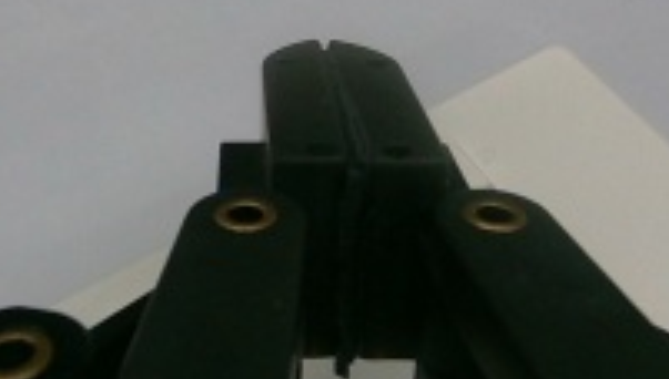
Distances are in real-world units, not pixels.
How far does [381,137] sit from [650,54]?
124 millimetres

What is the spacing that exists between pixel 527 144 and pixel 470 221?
0.229ft

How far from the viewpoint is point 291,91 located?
107 mm

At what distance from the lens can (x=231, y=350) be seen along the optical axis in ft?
0.197

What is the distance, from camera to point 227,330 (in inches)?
2.45

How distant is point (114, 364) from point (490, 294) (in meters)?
0.036

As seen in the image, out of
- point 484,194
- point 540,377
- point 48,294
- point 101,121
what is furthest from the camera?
point 101,121

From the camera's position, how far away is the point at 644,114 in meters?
0.179

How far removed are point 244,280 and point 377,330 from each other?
30mm

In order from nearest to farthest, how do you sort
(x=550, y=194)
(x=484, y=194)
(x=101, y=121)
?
(x=484, y=194) → (x=550, y=194) → (x=101, y=121)

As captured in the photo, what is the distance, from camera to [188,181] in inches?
6.83

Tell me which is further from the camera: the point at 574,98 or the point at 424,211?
the point at 574,98

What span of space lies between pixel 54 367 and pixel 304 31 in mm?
149

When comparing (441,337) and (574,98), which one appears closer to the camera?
(441,337)

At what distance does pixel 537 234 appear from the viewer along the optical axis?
7.8cm

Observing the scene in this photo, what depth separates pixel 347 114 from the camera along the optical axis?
100 mm

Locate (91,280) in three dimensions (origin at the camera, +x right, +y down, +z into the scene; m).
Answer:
(-0.055, 0.021, 0.161)

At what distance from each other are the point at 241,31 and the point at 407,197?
0.123 metres

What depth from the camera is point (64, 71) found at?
19.3 centimetres

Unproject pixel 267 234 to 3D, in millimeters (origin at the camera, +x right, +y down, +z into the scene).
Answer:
(-7, 5, 76)

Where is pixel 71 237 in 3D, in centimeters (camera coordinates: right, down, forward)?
(-6.2, 1.1, 16.7)

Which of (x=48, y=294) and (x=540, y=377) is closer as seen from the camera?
(x=540, y=377)

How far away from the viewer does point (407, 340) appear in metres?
0.094
